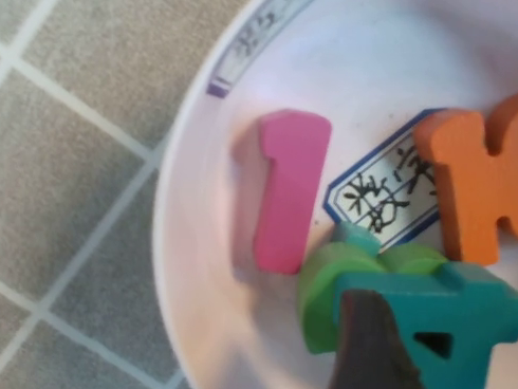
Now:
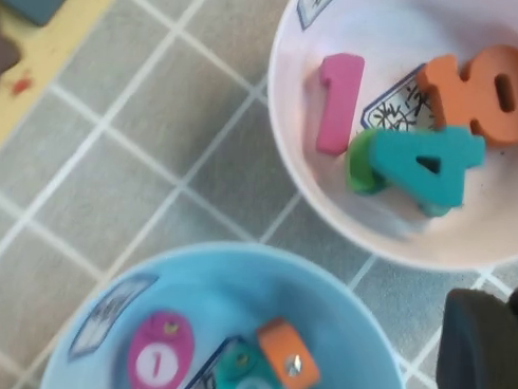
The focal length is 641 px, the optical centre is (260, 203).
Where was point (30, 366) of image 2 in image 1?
out of view
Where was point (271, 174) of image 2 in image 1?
hidden
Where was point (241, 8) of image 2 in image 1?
[122, 18]
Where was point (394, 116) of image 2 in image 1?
[376, 195]
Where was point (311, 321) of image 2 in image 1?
out of view
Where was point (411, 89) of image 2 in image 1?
[405, 152]
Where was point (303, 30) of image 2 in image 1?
[224, 96]
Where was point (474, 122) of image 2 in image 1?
[502, 220]
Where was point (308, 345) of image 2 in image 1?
out of view
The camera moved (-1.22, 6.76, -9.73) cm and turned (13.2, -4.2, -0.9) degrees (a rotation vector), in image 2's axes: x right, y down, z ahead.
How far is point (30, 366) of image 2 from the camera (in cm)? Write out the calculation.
Same point in image 1: out of view, so can't triangulate
Depth by eye ≈ 24.7 cm
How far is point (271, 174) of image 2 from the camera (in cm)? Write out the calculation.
Same point in image 1: hidden, so can't triangulate
Depth by eye ≈ 24.8 cm
